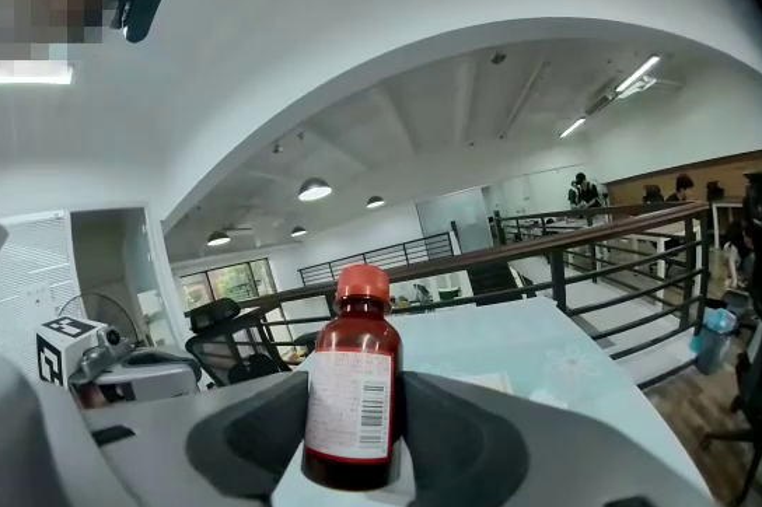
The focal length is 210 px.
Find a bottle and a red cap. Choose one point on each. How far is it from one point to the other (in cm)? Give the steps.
Bottle: pixel (355, 374), depth ≈ 8.0 cm
Red cap: pixel (360, 279), depth ≈ 10.5 cm
Offset in the image plane ≈ 3.7 cm
Depth offset = 10.5 − 8.0 = 2.5 cm
Straight-line distance = √(offset in the image plane² + depth offset²) = √(3.7² + 2.5²) = 4.5 cm
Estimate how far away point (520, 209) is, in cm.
528.3
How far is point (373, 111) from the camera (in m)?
3.542
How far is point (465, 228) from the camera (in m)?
6.197
